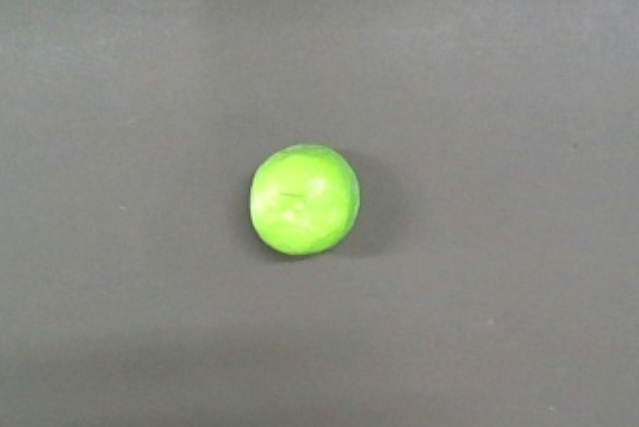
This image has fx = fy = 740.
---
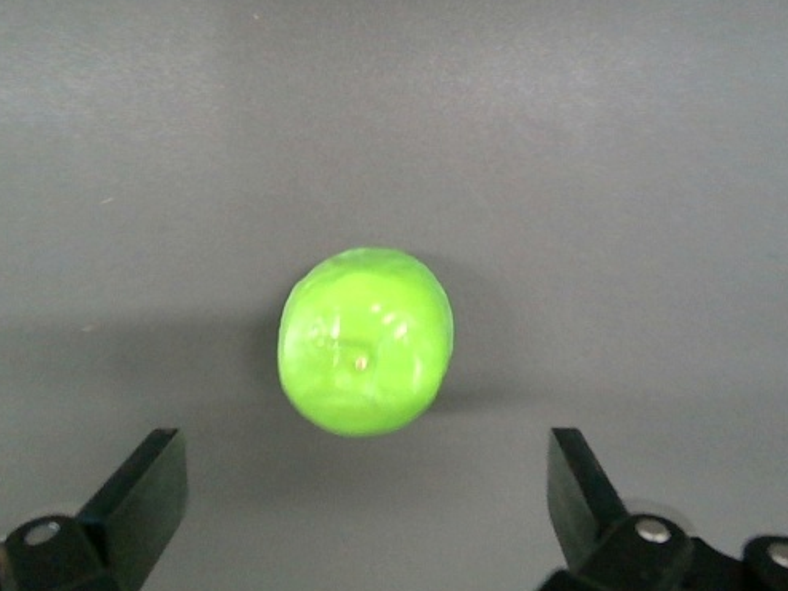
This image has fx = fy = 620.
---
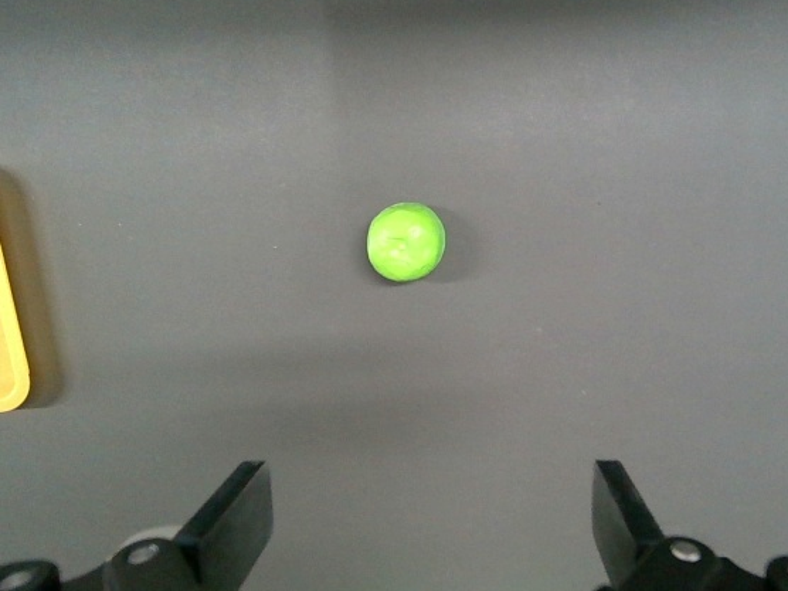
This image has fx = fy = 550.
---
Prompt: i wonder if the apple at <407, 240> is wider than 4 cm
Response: yes

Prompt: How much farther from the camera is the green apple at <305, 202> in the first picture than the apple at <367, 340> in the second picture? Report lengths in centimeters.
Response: 25.7 cm

